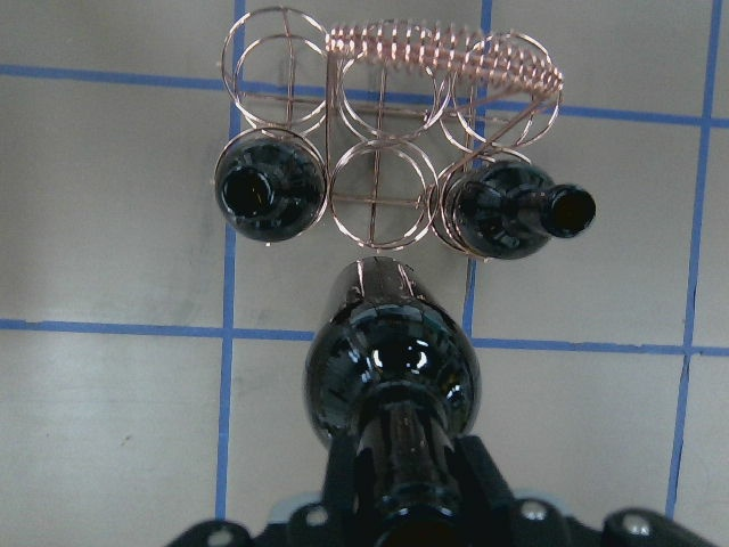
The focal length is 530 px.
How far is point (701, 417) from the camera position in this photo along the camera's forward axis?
0.559 meters

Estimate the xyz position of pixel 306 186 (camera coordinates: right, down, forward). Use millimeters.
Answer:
(-42, -55, 346)

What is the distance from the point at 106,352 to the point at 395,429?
1.466 ft

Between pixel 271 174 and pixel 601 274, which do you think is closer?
pixel 271 174

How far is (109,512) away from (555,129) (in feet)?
1.914

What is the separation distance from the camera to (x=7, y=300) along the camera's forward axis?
1.632ft

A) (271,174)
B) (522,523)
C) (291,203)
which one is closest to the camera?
(522,523)

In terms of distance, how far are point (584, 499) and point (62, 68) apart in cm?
67.2

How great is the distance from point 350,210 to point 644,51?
1.091 ft

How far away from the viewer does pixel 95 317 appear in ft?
1.656

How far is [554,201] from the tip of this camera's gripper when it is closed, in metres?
0.163

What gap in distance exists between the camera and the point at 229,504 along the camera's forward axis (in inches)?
20.82

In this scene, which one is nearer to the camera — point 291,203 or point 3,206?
point 291,203

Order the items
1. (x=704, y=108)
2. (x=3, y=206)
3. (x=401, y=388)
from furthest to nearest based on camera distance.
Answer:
(x=704, y=108)
(x=3, y=206)
(x=401, y=388)

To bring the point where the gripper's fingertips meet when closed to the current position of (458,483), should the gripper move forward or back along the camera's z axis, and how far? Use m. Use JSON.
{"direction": "back", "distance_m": 0.031}

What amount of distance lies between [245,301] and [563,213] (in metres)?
0.337

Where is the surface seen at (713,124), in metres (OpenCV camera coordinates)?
(0.348, -0.148, 0.533)

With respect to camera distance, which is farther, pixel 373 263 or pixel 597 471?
pixel 597 471

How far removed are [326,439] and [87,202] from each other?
16.06 inches

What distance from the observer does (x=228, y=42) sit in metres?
0.491

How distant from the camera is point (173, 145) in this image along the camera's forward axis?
0.497 metres

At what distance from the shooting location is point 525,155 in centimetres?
52.2

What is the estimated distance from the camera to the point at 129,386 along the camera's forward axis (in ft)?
1.680

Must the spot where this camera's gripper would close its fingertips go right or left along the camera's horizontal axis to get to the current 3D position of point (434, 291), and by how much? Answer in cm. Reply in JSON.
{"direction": "right", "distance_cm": 5.2}

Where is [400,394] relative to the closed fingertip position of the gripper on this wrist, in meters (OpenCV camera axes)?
(-0.001, -0.019, 0.015)

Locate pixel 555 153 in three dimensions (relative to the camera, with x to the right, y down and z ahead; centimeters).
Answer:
(18.3, -11.6, 52.3)

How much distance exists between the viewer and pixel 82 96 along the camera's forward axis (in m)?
0.488
